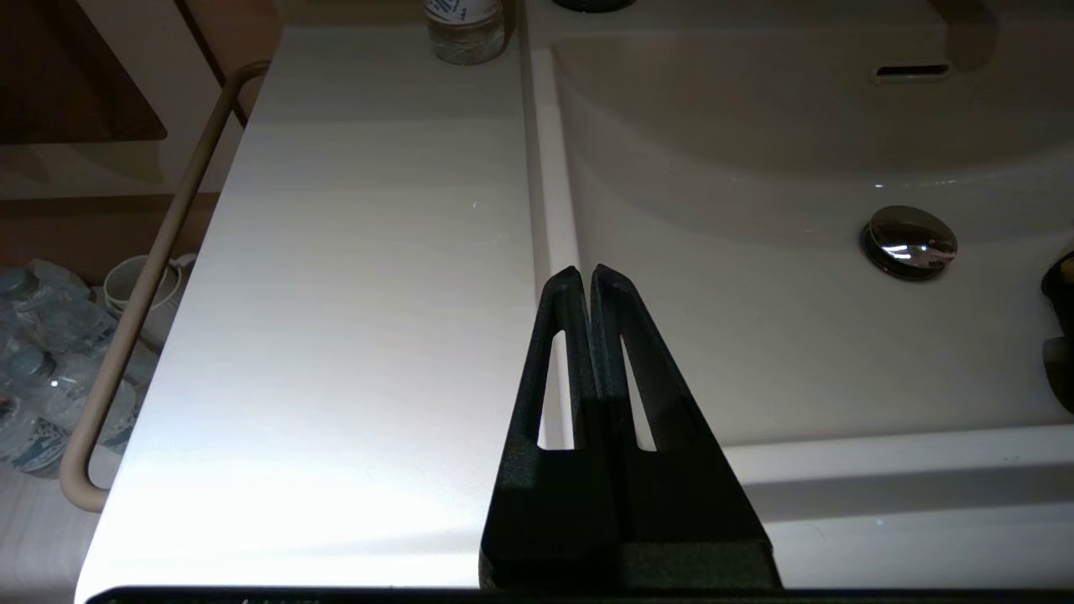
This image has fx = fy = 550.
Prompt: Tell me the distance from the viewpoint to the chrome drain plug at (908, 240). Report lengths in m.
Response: It's roughly 0.444 metres from the lens.

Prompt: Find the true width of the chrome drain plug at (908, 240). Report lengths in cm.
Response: 6.7 centimetres

